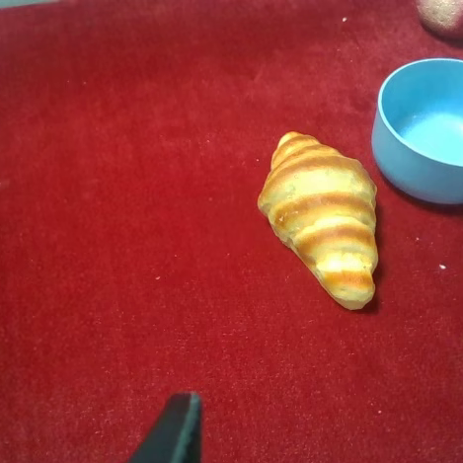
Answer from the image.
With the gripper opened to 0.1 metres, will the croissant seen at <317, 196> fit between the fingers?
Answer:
Yep.
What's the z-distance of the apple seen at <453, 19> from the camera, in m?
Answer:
0.524 metres.
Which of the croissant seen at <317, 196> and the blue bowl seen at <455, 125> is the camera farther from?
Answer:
The blue bowl.
